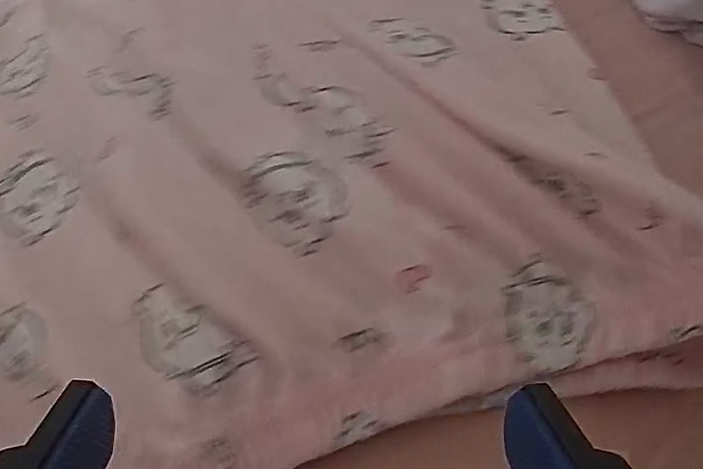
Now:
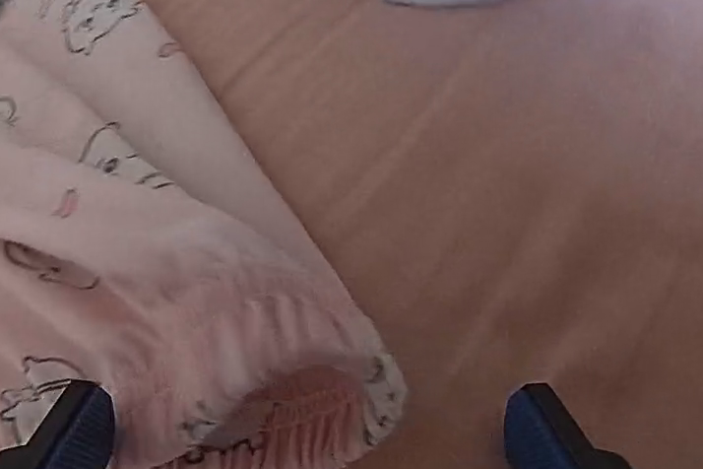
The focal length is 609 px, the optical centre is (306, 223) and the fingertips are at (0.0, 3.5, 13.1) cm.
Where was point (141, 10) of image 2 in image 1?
[568, 29]
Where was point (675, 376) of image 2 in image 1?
out of view
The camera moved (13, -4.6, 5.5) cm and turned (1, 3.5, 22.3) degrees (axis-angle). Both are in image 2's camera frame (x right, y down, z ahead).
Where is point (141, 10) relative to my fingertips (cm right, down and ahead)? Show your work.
Same point in image 1: (568, 29)
Lens distortion: too large to triangulate
Depth by eye: about 21.8 cm
Right of the camera: about -6.3 cm
Down from the camera: about -8.2 cm
Offset = (right, down, depth) - fingertips = (-6.3, -8.2, 21.8) - (0.0, 3.5, 13.1) = (-6.3, -11.7, 8.7) cm
Between the fingers? no
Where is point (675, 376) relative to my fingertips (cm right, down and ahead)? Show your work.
Same point in image 1: out of view, so can't triangulate
Depth by eye: about 11.5 cm
Right of the camera: about 8.3 cm
Down from the camera: about 3.4 cm
Offset = (right, down, depth) - fingertips = (8.3, 3.4, 11.5) - (0.0, 3.5, 13.1) = (8.3, -0.1, -1.6) cm
Between the fingers? no
